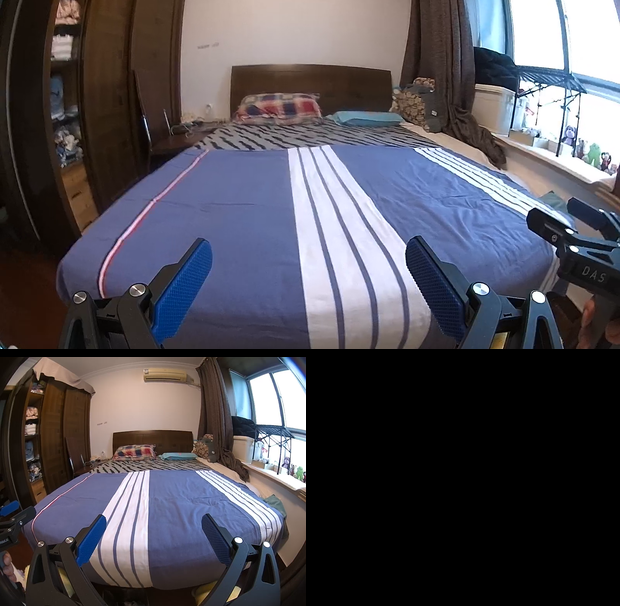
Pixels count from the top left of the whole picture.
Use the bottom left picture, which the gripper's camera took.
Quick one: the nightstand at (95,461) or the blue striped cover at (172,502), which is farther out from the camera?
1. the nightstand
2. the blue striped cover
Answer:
1.
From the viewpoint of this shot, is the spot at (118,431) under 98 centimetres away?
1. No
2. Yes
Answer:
1.
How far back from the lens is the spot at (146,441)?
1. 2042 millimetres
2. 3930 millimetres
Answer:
1.
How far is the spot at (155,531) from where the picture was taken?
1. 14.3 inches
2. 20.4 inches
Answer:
1.
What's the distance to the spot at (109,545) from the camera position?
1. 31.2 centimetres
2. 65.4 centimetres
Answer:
1.
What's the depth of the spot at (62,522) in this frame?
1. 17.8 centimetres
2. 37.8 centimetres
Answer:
2.
